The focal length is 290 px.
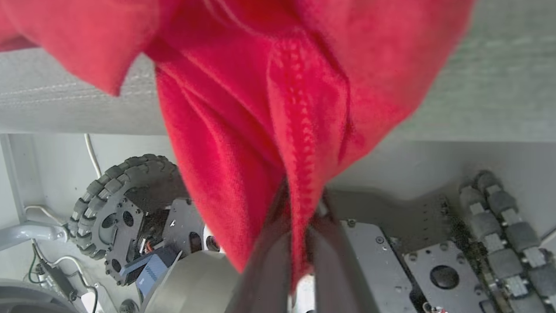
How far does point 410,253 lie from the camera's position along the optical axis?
9.79 inches

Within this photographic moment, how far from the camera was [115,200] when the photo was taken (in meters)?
0.432

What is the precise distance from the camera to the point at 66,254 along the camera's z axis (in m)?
0.808

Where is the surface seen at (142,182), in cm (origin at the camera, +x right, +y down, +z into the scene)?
(-20.7, 4.0, 45.1)

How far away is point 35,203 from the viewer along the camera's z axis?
2.816ft

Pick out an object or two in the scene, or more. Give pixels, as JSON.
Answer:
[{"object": "red stitched hem", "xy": [300, 101]}]

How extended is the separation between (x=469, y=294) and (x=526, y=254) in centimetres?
6.3

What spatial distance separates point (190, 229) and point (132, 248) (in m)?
0.107

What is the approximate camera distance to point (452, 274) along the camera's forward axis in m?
0.234

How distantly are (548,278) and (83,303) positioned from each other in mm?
1026

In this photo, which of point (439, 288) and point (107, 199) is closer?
point (439, 288)

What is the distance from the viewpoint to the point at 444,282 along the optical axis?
237 mm

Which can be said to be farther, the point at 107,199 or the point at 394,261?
the point at 107,199

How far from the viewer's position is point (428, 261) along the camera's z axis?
9.42 inches

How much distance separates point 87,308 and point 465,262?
964 millimetres

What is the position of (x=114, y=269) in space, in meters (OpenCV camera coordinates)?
(-0.259, 0.179, 0.458)

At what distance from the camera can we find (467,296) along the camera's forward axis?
0.225 meters
